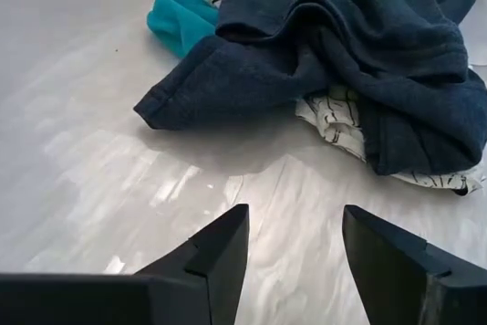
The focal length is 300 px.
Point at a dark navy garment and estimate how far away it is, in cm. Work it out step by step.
Position in the image: (349, 74)
Edges: (151, 87), (485, 87)
Apparent size = 485 − 151 = 334 px
Actual size ≈ 20.5 cm
Depth = focal length × actual size / apparent size = 300 × 20.5 / 334 = 18.4 cm
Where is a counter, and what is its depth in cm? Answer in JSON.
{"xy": [86, 183], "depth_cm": 15.1}
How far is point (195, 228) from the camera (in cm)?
15.1
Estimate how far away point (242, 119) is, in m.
0.204
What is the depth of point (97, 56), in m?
0.201
